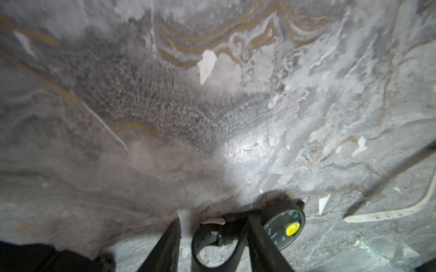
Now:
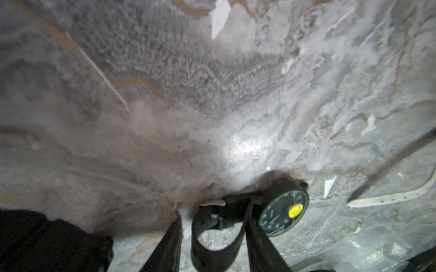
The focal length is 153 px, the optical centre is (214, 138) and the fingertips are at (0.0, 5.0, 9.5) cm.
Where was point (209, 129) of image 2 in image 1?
[202, 160]
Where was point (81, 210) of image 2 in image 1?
[86, 236]
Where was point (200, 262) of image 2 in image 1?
out of view
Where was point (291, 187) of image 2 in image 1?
[288, 206]
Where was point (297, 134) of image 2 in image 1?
[287, 159]
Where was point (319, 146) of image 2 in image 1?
[310, 168]
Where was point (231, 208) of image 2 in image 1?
[229, 227]
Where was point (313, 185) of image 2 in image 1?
[307, 204]
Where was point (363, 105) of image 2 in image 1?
[352, 129]
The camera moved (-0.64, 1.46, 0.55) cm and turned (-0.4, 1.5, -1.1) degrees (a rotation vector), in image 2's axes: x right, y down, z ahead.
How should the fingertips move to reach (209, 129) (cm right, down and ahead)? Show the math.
Same point in image 1: (202, 160)
Lens distortion: small
Corrected for the turn = (202, 160) rotated by (0.4, -1.5, 1.1) degrees = (198, 159)
Disparity in y = 159 - 129 = 30 px
Pixels from centre = 159 - 138 = 21 px
Depth = (focal length · move down - pixels from centre · move ahead) / disparity = (153 · 1.46 - 21 · 0.55) / 30 = (223.38 - 11.55) / 30 = 211.83 / 30 = 7.1 cm
Right of the camera = (x - centre x) · depth / focal length = (209 - 214) · 7.1 / 153 = -0.2 cm
Down from the camera = (y - centre y) · depth / focal length = (129 - 138) · 7.1 / 153 = -0.4 cm
Offset = (right, down, depth) - fingertips = (-0.2, -0.4, 7.1) - (0.0, 5.0, 9.5) = (-0.2, -5.4, -2.4) cm
Is that point where the fingertips would close? no
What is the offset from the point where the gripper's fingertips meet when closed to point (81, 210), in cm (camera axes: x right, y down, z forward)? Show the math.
Same point in image 1: (86, 236)
Lens distortion: small
Corrected for the turn = (86, 236) rotated by (0.4, -1.5, 1.1) degrees = (78, 234)
Disparity in y = 234 - 210 = 24 px
Pixels from centre = 234 - 138 = 96 px
Depth = (focal length · move down - pixels from centre · move ahead) / disparity = (153 · 1.46 - 96 · 0.55) / 24 = (223.38 - 52.8) / 24 = 170.58 / 24 = 7.1 cm
Right of the camera ≈ -6.2 cm
Down from the camera ≈ 3.1 cm
Offset = (right, down, depth) - fingertips = (-6.2, 3.1, 7.1) - (0.0, 5.0, 9.5) = (-6.2, -1.9, -2.4) cm
Is that point where the fingertips would close? no
